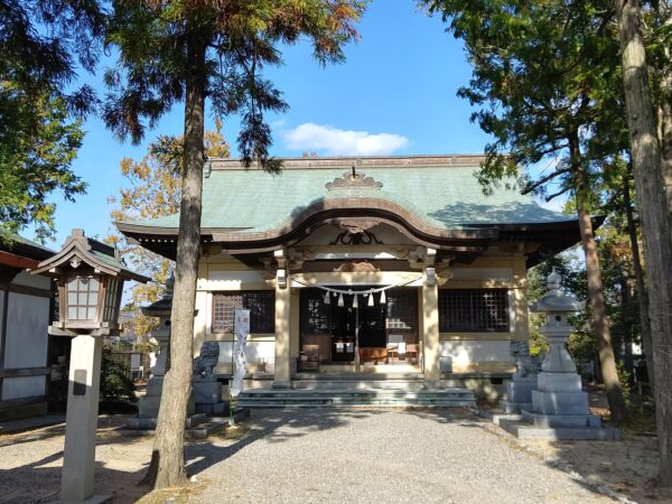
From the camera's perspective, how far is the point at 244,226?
1607cm

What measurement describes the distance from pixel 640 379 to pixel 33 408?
55.6ft

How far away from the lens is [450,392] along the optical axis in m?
13.7

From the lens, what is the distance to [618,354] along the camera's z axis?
21102 millimetres

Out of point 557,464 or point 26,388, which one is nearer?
point 557,464

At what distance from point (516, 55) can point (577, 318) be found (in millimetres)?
14682

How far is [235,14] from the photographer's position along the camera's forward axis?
6.19 meters

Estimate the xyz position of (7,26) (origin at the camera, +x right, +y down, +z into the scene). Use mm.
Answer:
(-4464, -3065, 7607)

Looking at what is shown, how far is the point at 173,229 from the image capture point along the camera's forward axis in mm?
14704

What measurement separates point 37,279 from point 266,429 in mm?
6536

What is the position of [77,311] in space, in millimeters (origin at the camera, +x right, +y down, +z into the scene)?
(-2706, 629, 5869)

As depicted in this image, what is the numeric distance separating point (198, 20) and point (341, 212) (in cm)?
788

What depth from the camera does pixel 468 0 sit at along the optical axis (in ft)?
31.5

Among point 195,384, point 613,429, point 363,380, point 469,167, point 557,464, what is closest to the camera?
point 557,464

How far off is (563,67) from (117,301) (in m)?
8.39

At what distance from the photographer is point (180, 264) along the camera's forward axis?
21.9ft

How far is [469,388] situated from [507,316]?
89.3 inches

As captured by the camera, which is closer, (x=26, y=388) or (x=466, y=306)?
(x=26, y=388)

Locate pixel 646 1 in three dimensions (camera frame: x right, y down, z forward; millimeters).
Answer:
(4932, -3971, 8865)

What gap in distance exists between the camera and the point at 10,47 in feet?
25.4

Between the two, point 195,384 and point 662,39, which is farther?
point 195,384

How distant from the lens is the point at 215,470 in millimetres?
7112

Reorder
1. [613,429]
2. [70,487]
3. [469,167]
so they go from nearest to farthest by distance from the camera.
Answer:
[70,487] < [613,429] < [469,167]
